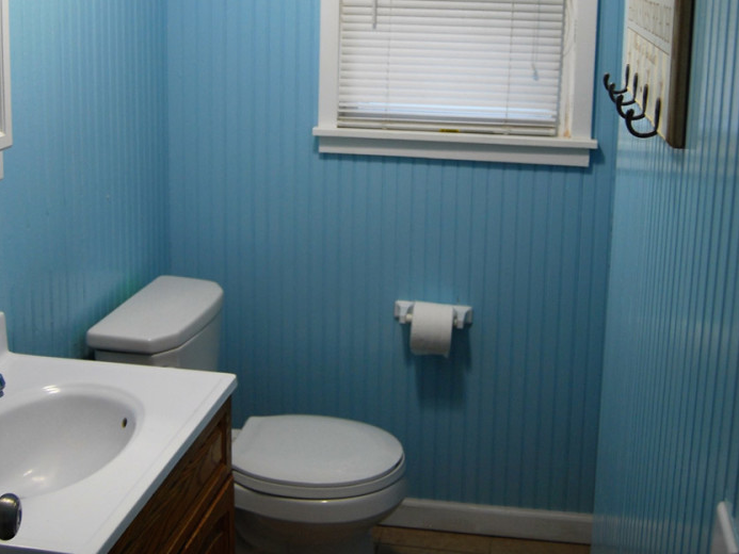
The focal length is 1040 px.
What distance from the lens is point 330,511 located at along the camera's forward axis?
2.41 meters

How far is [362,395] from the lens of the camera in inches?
119

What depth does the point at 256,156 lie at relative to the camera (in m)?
2.89

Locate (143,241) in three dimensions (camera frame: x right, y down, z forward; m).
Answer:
(-0.60, -0.09, 2.76)

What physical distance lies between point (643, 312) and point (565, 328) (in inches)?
43.3

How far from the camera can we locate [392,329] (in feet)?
9.73

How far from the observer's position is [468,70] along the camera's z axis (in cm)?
280

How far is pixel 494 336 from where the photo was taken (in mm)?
2934

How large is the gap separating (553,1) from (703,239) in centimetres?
159

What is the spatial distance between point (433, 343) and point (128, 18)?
116 cm

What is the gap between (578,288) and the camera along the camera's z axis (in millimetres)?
2868

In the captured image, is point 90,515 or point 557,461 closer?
point 90,515

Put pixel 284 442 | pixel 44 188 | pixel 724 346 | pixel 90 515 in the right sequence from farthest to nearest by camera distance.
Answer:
pixel 284 442 → pixel 44 188 → pixel 90 515 → pixel 724 346

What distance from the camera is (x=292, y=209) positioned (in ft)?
9.55

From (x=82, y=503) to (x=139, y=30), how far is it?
1517 mm

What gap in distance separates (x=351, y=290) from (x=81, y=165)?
909mm

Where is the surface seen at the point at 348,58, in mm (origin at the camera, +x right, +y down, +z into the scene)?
(-58, -598, 2825)

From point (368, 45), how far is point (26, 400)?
1417mm

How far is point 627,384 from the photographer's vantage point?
78.9 inches

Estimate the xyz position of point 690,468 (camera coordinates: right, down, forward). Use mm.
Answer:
(405, 242, 1303)

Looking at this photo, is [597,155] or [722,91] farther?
[597,155]

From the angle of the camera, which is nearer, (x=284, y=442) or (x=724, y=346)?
(x=724, y=346)

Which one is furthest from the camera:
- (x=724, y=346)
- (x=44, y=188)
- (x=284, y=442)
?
(x=284, y=442)
